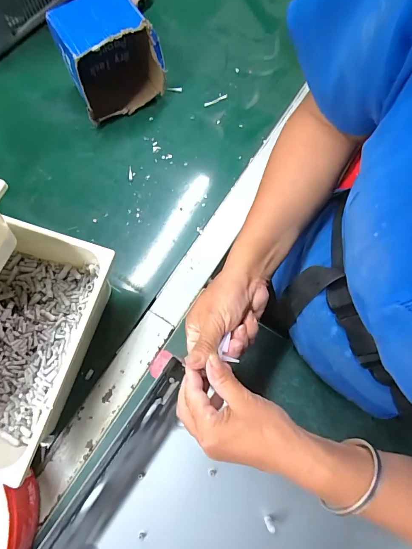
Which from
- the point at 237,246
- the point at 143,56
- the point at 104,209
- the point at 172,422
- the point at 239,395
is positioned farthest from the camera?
the point at 143,56

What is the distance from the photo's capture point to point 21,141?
55.9cm

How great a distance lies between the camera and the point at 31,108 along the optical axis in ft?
1.898

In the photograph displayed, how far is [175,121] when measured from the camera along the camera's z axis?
59.6 centimetres

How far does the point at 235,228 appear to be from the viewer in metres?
0.545

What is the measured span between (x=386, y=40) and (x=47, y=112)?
1.792ft

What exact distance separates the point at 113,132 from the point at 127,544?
2.009ft

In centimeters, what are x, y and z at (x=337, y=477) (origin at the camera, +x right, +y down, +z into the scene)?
(9.6, 15.1, 25.6)

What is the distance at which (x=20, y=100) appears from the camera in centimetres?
57.6

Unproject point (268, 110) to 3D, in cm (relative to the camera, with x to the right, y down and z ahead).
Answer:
(10.5, -28.7, 61.5)

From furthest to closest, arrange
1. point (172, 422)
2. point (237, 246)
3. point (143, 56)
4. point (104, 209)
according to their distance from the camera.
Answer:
point (143, 56) > point (104, 209) > point (172, 422) > point (237, 246)

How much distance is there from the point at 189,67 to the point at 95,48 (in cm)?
20.6

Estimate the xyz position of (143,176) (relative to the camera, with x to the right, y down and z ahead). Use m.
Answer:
(-0.109, -0.163, 0.570)

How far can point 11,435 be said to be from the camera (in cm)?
40.0

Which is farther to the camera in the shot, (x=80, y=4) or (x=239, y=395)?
(x=80, y=4)

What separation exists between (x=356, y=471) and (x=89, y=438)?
339 mm

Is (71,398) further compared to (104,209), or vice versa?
(104,209)

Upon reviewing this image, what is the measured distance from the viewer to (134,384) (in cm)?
47.0

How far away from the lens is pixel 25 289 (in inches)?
19.28

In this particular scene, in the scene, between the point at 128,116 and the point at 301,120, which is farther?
the point at 128,116

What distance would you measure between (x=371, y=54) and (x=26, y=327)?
477mm

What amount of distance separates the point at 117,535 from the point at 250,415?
295mm

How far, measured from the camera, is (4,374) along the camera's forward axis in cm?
43.0
